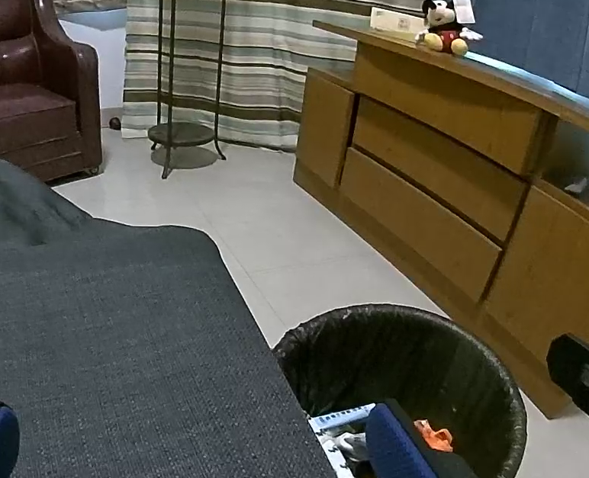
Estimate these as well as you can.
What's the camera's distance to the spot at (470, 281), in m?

1.20

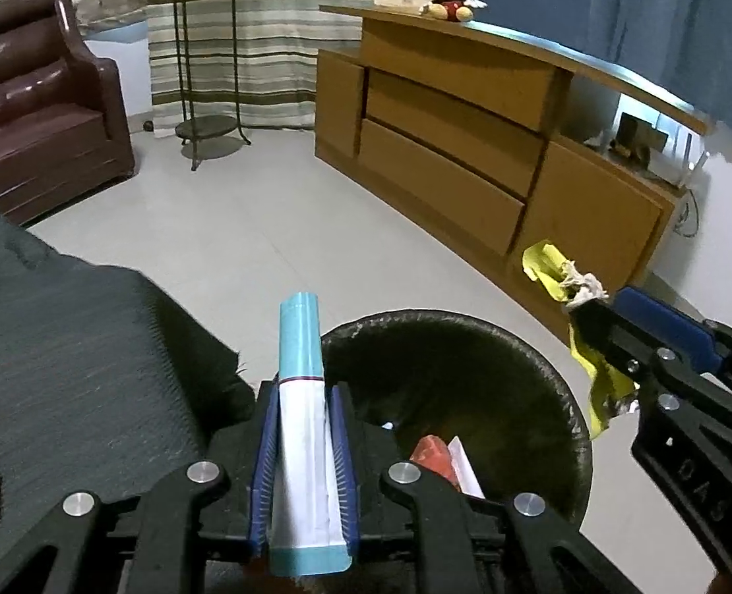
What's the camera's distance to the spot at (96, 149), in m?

1.24

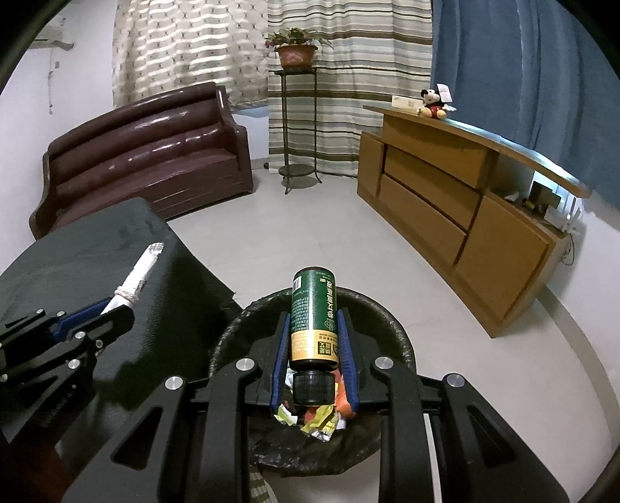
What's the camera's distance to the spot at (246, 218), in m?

1.47

